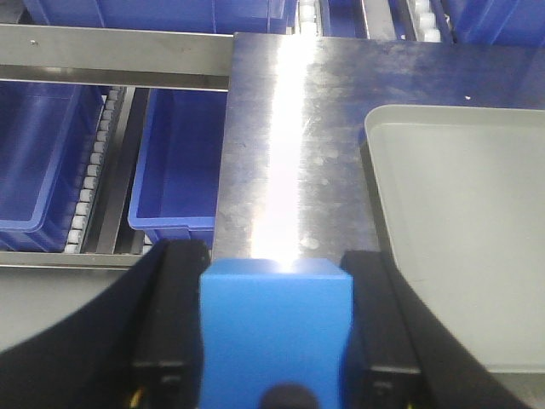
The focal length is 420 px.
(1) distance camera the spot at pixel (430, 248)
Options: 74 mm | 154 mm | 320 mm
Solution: 320 mm
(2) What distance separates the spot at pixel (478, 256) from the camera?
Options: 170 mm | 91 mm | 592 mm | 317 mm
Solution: 317 mm
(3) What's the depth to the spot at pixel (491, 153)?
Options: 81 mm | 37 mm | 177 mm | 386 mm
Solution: 386 mm
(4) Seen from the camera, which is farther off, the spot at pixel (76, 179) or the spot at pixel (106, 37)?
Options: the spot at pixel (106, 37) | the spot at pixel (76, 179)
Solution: the spot at pixel (76, 179)
